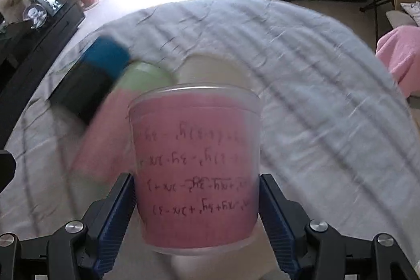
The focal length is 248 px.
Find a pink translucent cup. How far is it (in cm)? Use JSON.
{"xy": [194, 175], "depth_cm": 9.1}
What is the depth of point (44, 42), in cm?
146.2
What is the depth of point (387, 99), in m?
0.23
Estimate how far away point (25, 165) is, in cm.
26.2
